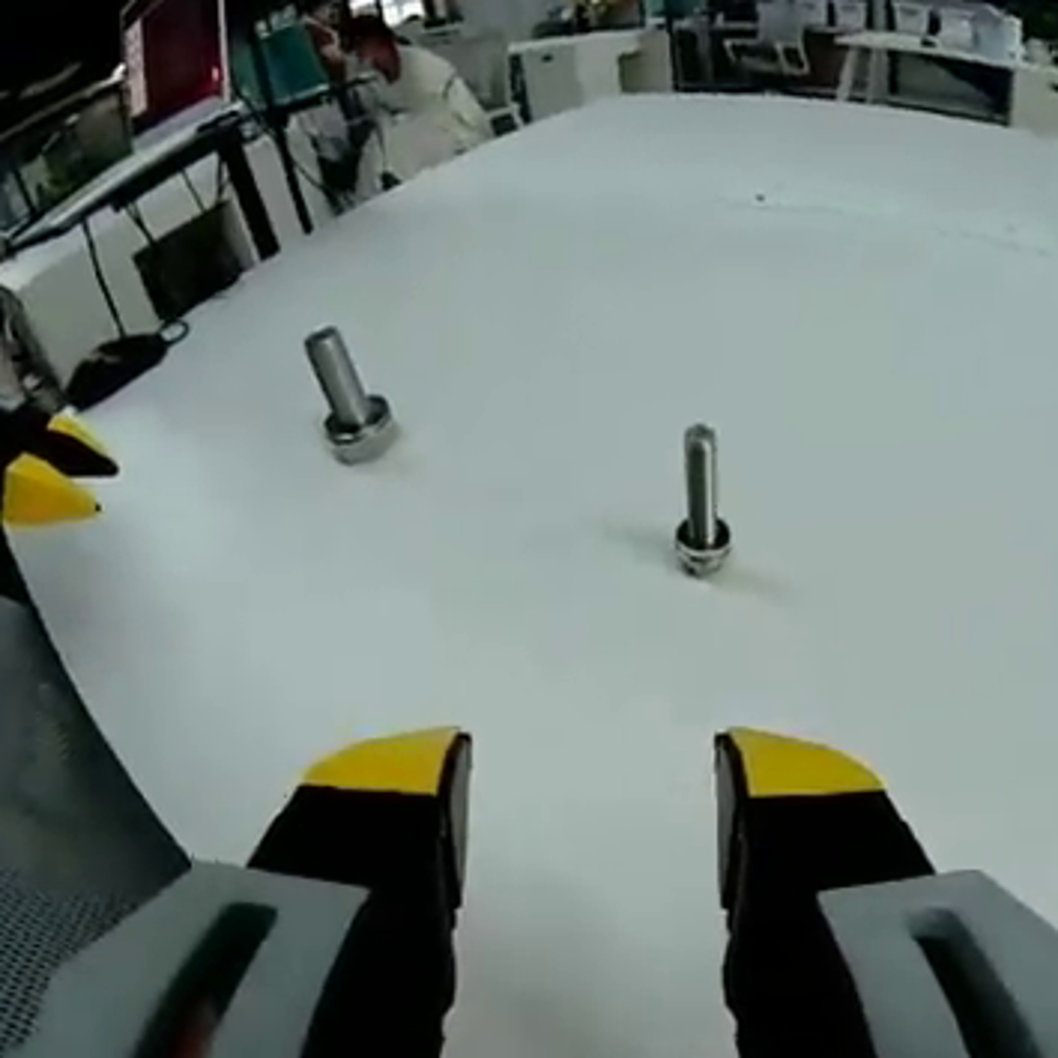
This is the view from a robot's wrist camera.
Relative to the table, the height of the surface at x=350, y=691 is 0.0 centimetres.
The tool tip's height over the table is 5.9 centimetres.
